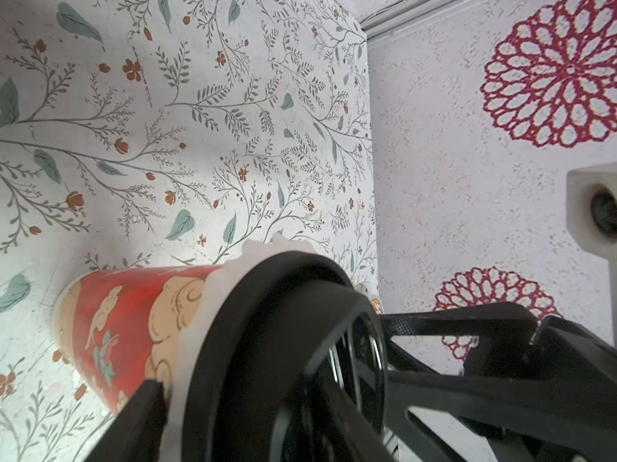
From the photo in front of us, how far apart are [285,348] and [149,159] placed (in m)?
0.203

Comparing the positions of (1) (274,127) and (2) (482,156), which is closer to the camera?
(1) (274,127)

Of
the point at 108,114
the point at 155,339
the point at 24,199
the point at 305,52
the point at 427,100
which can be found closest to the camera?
the point at 155,339

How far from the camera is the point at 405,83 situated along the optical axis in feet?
2.187

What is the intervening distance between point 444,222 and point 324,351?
24.03 inches

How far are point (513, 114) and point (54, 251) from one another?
2.174ft

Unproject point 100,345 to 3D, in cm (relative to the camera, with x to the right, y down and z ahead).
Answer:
(-8.8, 4.6, 12.0)

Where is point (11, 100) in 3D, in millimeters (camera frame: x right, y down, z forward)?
(-174, -72, 151)

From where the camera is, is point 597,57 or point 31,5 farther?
point 597,57

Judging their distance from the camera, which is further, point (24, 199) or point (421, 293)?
point (421, 293)

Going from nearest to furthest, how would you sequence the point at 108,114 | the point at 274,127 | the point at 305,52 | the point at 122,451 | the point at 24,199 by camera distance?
1. the point at 122,451
2. the point at 24,199
3. the point at 108,114
4. the point at 274,127
5. the point at 305,52

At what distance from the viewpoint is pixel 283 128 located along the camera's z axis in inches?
14.37

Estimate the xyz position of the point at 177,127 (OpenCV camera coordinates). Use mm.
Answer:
(-111, -82, 246)

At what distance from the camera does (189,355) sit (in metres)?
0.082

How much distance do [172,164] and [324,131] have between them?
24.8 centimetres

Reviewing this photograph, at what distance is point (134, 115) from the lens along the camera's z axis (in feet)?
0.705

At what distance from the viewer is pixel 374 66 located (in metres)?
0.694

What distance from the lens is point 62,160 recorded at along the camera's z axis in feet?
0.572

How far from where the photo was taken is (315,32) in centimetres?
43.0

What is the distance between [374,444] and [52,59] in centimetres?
24.7

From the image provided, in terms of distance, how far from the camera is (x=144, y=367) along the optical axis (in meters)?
0.095

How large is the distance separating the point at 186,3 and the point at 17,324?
26.8 cm

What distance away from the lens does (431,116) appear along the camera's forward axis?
64.7cm
